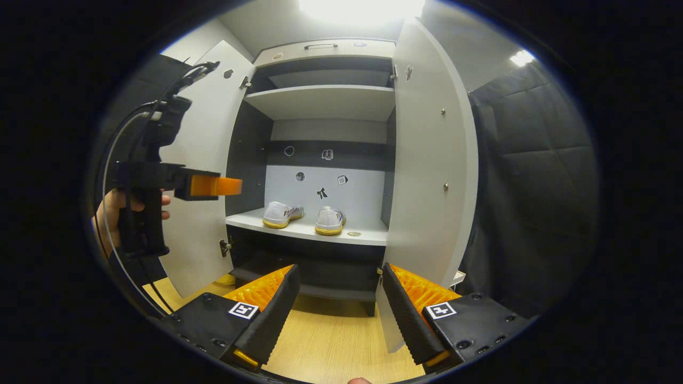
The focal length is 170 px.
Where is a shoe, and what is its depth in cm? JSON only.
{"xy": [331, 222], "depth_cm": 40.4}
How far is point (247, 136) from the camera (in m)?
0.498
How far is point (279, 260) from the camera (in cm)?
55.6
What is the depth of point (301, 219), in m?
0.550
